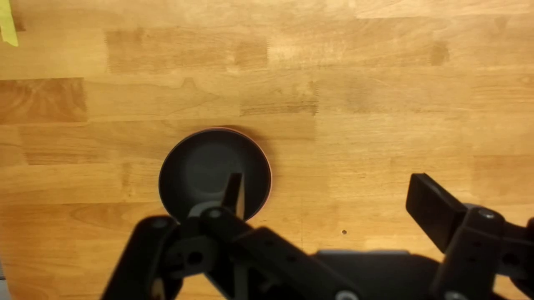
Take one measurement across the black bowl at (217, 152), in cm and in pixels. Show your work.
Actual size ≈ 18.8 cm
Edge pixels: (159, 176), (270, 172)
Apparent size = sqrt((270 - 159)^2 + (176 - 172)^2) = 111 px
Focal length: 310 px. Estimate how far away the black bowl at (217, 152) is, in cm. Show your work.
Distance = focal length * actual size / apparent size = 310 * 18.8 / 111 = 52.5 cm
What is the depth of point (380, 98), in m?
0.519
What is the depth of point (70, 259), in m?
0.613
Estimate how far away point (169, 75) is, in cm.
52.3
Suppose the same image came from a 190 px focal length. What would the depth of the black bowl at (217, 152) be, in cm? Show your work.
Distance = focal length * actual size / apparent size = 190 * 18.8 / 111 = 32.2 cm
